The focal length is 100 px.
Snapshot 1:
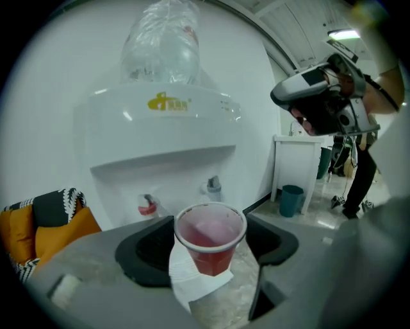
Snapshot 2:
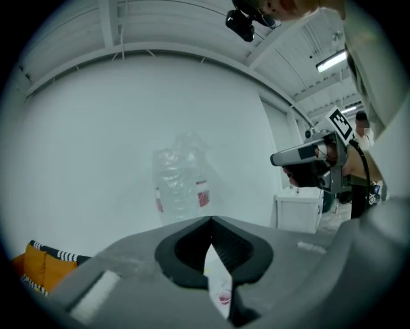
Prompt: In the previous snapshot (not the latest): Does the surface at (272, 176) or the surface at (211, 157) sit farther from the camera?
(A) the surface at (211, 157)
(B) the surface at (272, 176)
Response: B

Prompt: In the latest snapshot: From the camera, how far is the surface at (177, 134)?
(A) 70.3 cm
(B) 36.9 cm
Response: A

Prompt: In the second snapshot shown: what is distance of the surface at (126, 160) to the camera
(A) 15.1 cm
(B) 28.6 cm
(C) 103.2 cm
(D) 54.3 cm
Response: D

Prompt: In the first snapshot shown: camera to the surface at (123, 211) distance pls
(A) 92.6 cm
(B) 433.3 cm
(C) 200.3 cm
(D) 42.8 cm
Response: D

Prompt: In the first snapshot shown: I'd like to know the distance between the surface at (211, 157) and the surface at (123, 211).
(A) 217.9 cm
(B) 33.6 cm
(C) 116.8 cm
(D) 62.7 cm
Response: D

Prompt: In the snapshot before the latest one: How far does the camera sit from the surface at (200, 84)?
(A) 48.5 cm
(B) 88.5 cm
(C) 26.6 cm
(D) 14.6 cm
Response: A

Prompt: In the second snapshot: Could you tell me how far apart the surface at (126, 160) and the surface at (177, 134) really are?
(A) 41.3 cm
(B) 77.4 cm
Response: A

